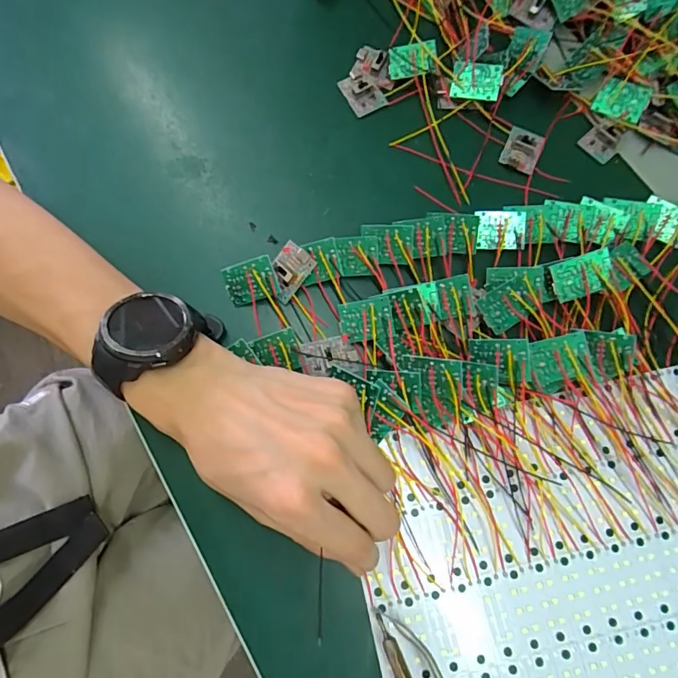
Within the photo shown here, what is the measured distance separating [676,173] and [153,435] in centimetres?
42.7

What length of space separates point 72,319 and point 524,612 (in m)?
0.304

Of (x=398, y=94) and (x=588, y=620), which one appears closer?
(x=588, y=620)

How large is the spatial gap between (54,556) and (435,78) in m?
0.481

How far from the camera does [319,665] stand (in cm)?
25.4

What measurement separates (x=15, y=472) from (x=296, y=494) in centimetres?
31.1

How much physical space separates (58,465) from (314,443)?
295mm

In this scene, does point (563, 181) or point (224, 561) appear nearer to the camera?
point (224, 561)

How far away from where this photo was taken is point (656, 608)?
26.5 centimetres

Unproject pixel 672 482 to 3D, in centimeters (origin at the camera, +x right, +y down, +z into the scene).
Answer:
(20.7, 8.9, 28.3)

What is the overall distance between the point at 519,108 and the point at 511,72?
26 mm

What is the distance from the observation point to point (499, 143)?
34.7 centimetres

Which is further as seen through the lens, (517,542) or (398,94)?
(398,94)

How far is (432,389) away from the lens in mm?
274

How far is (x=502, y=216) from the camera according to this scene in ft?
1.032

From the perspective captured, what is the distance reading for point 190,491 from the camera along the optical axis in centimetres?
28.4

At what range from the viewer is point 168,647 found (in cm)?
37.4

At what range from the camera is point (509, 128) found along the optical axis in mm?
348

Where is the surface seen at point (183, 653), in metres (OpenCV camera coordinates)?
(-0.131, 0.265, 0.385)

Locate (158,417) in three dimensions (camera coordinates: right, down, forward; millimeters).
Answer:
(-95, 42, 241)

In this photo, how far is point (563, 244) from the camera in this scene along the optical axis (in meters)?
0.321

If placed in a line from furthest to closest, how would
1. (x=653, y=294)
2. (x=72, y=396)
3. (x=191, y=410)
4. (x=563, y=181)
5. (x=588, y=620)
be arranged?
(x=72, y=396) → (x=563, y=181) → (x=653, y=294) → (x=588, y=620) → (x=191, y=410)

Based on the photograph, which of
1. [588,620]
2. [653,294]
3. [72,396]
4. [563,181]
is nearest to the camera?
[588,620]
